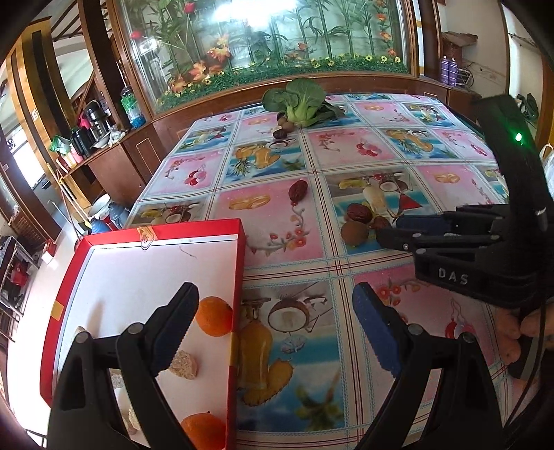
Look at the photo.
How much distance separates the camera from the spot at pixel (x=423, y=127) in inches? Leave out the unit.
13.4
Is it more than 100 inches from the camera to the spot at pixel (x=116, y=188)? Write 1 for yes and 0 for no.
0
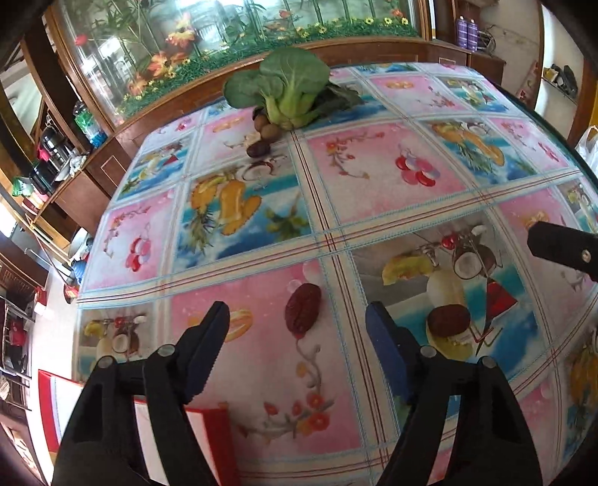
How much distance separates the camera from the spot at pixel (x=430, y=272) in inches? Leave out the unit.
5.1
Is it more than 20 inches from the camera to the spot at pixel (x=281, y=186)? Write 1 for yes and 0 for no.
0
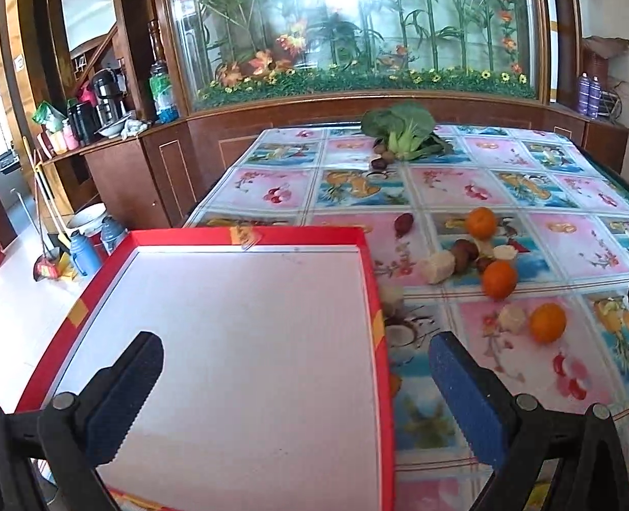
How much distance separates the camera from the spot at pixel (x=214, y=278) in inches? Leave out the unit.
11.4
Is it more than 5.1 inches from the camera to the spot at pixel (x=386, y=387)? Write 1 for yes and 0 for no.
1
